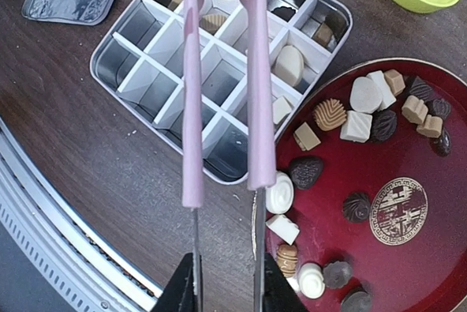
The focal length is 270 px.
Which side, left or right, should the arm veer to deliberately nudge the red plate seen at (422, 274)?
right
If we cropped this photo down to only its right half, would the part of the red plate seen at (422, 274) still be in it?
yes
